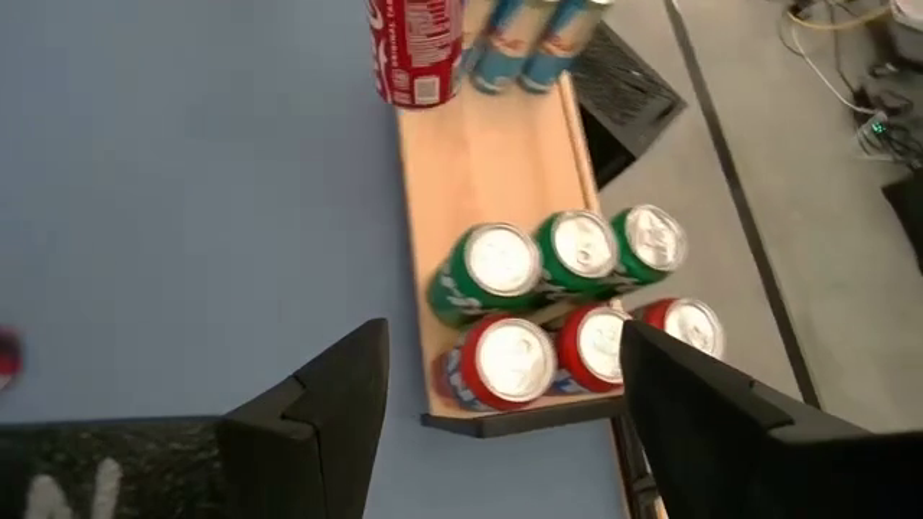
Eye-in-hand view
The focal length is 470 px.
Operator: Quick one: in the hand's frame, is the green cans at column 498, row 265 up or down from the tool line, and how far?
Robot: 6.2 centimeters down
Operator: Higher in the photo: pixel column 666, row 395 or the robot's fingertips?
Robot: the robot's fingertips
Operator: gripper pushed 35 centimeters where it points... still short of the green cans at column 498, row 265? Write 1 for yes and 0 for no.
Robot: 0
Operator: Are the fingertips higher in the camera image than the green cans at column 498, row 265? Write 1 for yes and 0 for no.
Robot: 0
